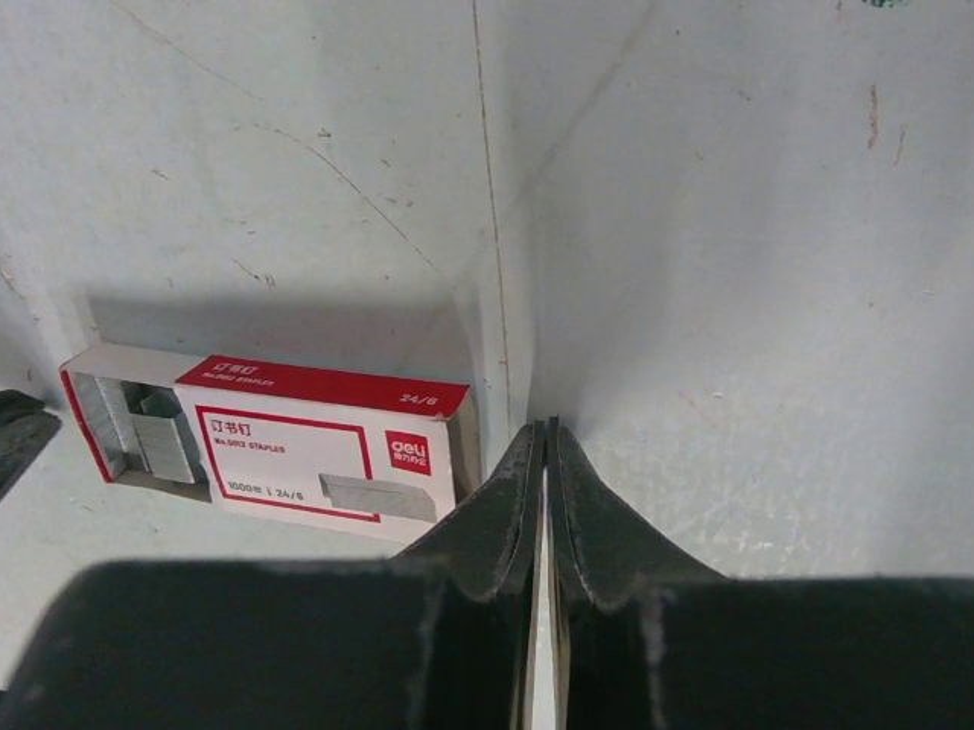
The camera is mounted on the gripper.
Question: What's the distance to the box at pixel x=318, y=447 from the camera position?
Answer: Looks like 146 millimeters.

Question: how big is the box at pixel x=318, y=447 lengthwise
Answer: Somewhere around 101 millimeters.

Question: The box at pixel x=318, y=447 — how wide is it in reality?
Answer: Something like 39 millimeters.

